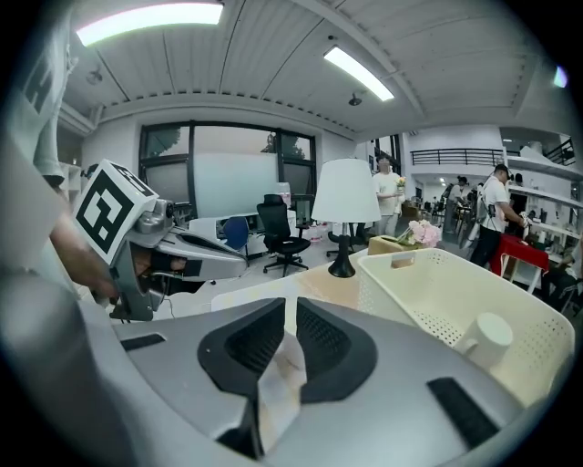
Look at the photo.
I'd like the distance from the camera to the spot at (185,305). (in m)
approx. 1.22 meters

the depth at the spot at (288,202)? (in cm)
approx. 228 centimeters

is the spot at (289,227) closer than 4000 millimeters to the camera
yep

